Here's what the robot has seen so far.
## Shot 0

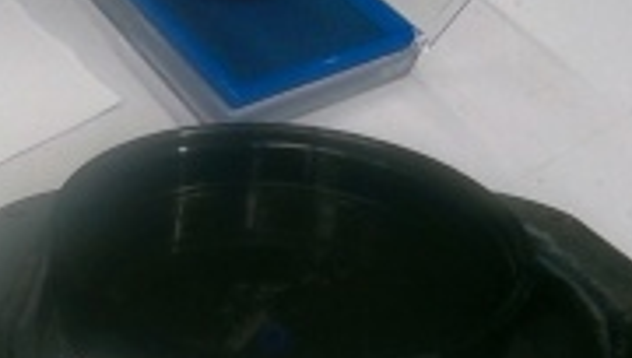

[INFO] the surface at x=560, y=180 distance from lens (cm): 27
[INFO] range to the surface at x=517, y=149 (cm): 27
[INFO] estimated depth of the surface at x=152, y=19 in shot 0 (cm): 24
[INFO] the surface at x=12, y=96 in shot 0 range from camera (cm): 22
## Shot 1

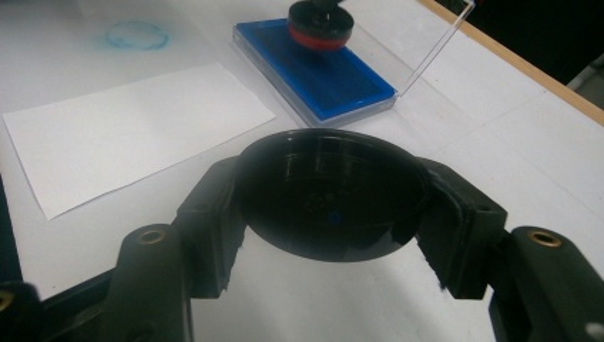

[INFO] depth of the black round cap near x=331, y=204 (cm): 11
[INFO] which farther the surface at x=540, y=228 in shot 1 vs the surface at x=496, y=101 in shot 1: surface at x=496, y=101 in shot 1
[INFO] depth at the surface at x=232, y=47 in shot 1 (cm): 28
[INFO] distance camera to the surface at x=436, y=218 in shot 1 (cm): 9
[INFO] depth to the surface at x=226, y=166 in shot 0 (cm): 12
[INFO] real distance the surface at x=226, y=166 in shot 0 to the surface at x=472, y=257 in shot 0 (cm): 4
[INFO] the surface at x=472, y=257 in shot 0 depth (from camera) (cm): 10
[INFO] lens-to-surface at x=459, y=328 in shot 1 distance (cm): 16
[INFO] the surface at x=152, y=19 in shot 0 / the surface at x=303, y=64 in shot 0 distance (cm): 5
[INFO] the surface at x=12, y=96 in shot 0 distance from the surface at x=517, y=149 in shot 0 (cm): 17
